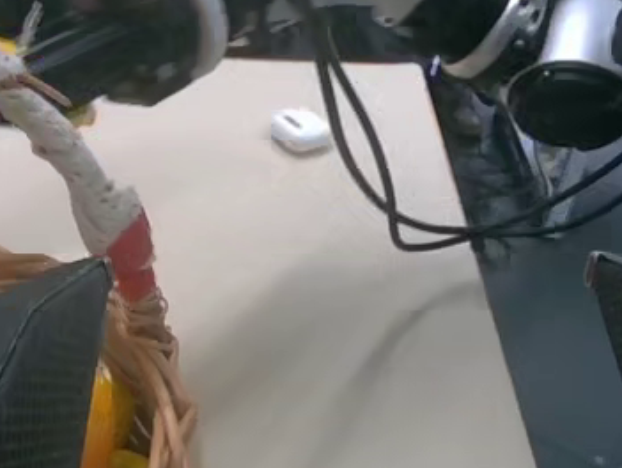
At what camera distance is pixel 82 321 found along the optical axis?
87 millimetres

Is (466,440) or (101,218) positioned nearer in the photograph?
(101,218)

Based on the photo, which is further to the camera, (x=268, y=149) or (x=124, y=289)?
(x=268, y=149)

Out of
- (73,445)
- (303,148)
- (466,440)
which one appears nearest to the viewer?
(73,445)

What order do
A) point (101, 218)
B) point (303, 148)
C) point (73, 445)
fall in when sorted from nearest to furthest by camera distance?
point (73, 445) < point (101, 218) < point (303, 148)

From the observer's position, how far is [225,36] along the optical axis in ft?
1.043

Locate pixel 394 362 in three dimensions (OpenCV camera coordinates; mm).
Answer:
(47, 73, 402)

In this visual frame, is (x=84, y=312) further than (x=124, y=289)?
No

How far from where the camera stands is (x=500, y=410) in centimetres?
38.2

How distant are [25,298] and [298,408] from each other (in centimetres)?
30.8

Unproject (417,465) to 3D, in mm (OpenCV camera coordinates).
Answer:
(52, 114, 351)

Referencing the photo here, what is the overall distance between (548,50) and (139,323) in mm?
244

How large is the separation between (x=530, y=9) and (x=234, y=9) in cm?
15.1

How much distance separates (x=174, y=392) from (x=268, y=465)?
0.100 m

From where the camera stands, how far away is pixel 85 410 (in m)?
0.088

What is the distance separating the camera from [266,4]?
341mm

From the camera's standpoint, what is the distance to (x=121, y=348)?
290mm

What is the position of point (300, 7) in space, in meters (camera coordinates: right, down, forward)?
(-0.006, -0.111, 0.344)

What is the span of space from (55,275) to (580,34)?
336 mm

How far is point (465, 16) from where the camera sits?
35.9 centimetres

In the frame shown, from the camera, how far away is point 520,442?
0.367 meters

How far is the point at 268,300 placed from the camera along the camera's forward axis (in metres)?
0.436

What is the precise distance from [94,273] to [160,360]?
0.186 meters
